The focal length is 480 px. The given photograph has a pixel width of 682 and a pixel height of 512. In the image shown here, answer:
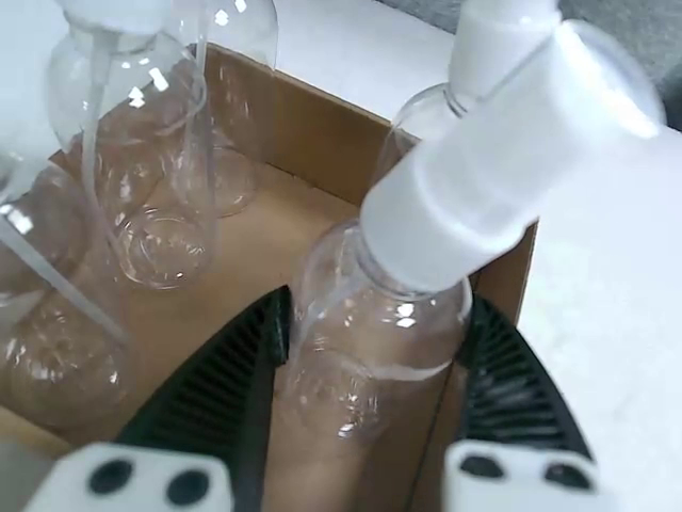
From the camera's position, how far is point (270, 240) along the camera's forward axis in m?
0.205

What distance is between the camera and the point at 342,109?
183 millimetres

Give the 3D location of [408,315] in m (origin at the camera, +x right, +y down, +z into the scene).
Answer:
(0.013, 0.013, 0.106)

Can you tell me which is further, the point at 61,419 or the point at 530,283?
the point at 530,283

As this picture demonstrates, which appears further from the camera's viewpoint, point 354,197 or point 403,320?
point 354,197

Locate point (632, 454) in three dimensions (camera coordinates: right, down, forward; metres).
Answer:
(0.109, 0.077, 0.186)

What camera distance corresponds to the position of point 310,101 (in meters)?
0.187

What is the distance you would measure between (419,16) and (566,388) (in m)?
0.247

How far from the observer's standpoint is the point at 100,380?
0.535ft

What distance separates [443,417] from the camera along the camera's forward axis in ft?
0.549

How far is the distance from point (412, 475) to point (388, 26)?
275 millimetres

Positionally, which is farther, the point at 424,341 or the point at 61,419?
the point at 61,419

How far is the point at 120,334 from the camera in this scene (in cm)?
17.1

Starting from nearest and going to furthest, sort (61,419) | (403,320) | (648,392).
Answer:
1. (403,320)
2. (61,419)
3. (648,392)

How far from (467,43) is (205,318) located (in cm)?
13.0

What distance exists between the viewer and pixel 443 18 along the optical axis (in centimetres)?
31.0

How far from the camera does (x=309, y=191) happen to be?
221 mm

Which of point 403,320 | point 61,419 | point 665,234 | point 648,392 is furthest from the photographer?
point 665,234

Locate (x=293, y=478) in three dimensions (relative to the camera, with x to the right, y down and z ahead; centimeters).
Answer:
(-1.9, 7.2, 15.7)

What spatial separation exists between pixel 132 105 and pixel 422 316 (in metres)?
0.089

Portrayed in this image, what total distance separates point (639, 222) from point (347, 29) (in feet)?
0.684

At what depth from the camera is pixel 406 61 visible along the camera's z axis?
302 millimetres

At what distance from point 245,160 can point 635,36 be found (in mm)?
229
